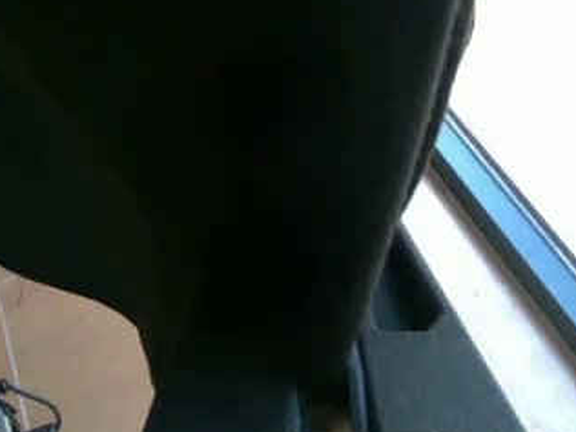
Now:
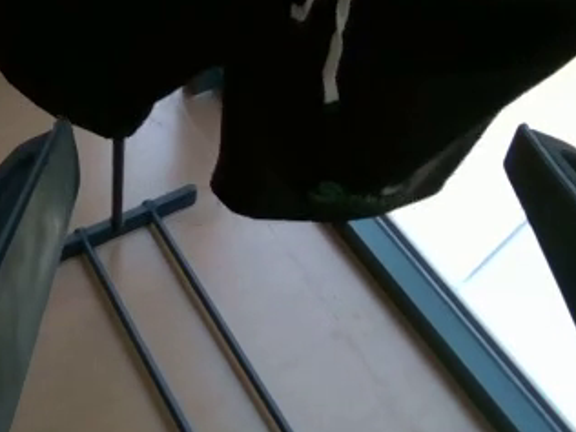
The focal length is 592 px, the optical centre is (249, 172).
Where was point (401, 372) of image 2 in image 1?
[524, 359]
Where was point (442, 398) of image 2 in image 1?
[571, 393]
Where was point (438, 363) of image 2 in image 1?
[569, 354]
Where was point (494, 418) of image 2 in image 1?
out of view
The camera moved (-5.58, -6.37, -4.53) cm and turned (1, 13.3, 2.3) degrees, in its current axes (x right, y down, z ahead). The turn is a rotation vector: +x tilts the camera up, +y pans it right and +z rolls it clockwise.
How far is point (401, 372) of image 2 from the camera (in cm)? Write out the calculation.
Match in image 1: (524, 359)
Lens distortion: small
Without the rotation = (524, 359) rotated by (-1, -13.3, -2.3) degrees = (378, 348)
Shift in y = 348 − 372 = -24 px
Pixels from centre = 348 − 172 = 176 px
Depth = (focal length × move down − pixels from centre × move ahead) / shift = (592 × (-6.37) − 176 × (-4.53)) / (-24) = (-3771.04 − (-797.28)) / (-24) = -2973.76 / (-24) = 123.9 cm
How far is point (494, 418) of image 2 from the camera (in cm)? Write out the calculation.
Match in image 1: out of view, so can't triangulate
Depth ≈ 120.4 cm
